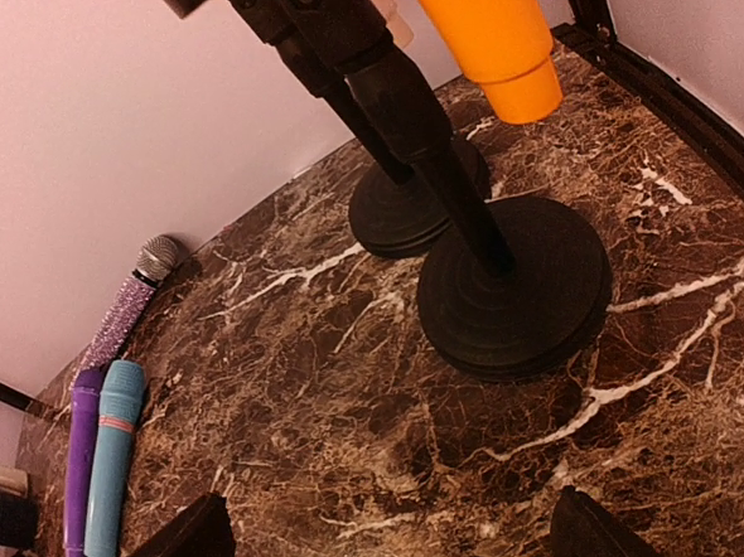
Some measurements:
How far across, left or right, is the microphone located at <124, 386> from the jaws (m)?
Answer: left 0.262
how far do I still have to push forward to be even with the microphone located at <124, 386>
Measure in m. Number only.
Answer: 0.228
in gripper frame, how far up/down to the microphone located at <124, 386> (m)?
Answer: down 0.142
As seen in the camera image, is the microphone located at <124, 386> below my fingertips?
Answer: no
